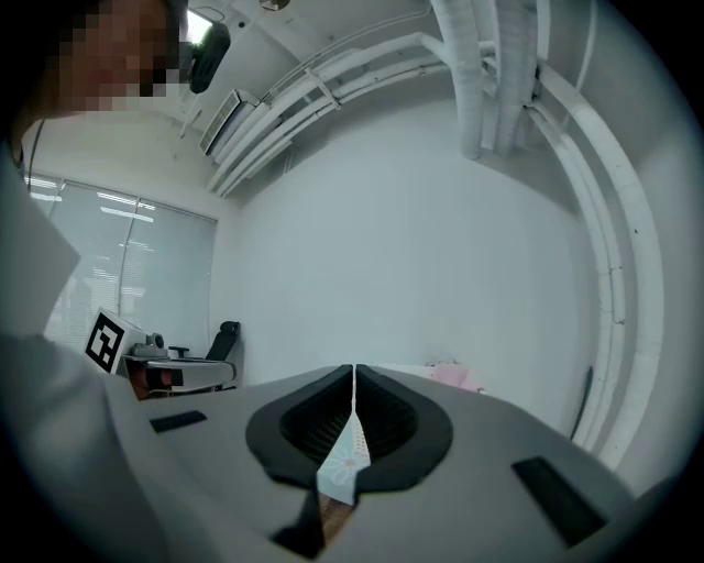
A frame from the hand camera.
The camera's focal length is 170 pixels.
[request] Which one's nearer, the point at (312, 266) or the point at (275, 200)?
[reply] the point at (312, 266)
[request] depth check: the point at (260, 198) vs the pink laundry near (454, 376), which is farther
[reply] the point at (260, 198)
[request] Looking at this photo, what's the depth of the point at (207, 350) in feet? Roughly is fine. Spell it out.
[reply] five feet
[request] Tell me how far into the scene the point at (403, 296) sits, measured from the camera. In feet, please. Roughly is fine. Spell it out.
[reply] three feet
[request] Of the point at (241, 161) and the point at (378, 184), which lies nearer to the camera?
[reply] the point at (378, 184)
